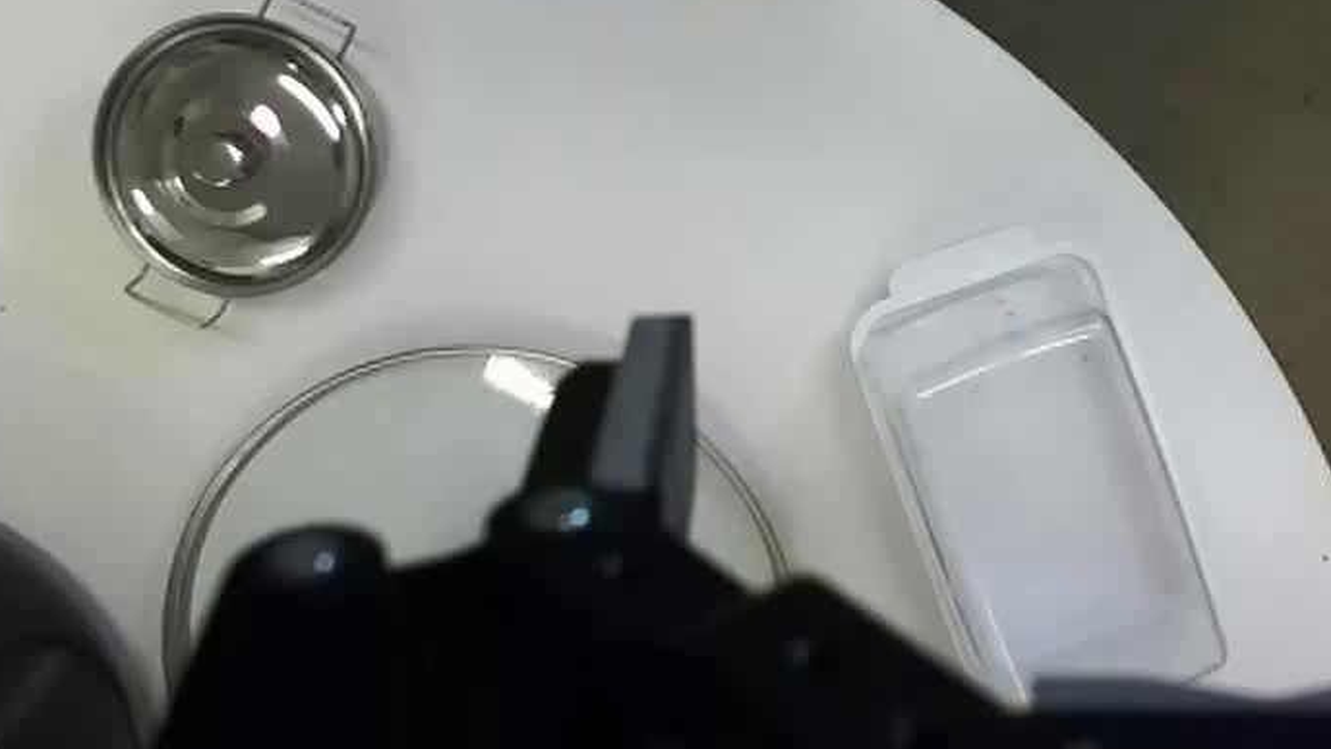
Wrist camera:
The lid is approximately 4 inches in width.
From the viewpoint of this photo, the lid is 20 inches away.
